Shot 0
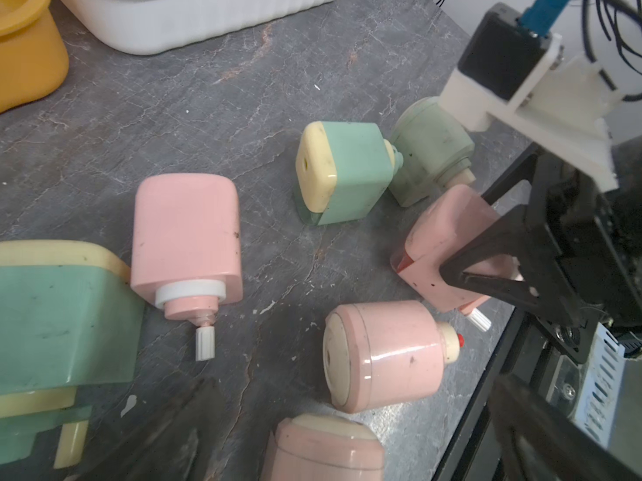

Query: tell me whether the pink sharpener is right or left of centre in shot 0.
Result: Left
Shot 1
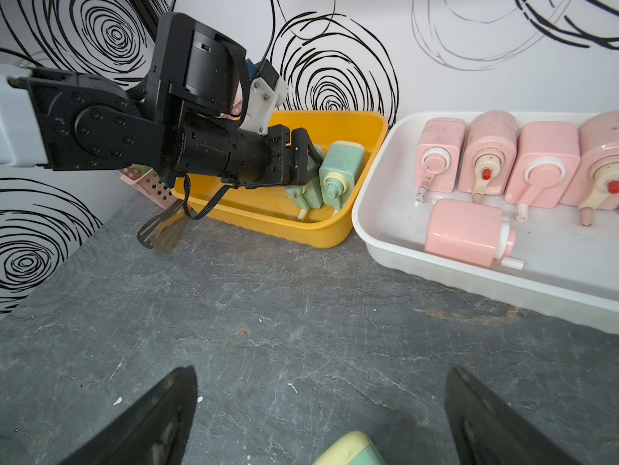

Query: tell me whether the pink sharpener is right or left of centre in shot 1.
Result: Right
